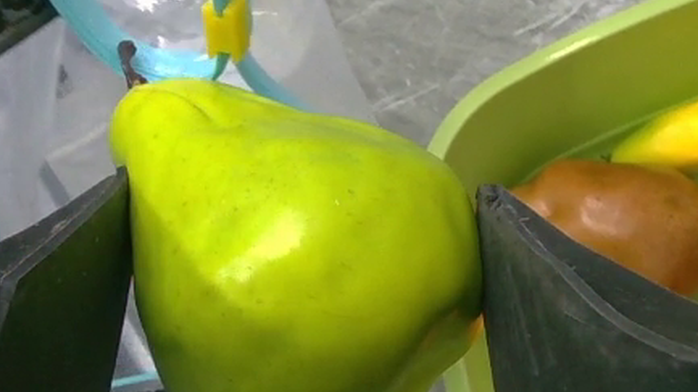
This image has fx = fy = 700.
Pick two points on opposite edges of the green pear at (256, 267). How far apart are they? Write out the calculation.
Physical size ≈ 6.3 cm
Opposite edges: (133, 287), (476, 232)
Size in the image = √((476 - 133)² + (287 - 232)²) = 347 px
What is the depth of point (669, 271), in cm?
25.8
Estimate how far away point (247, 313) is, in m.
0.108
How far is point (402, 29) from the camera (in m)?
0.407
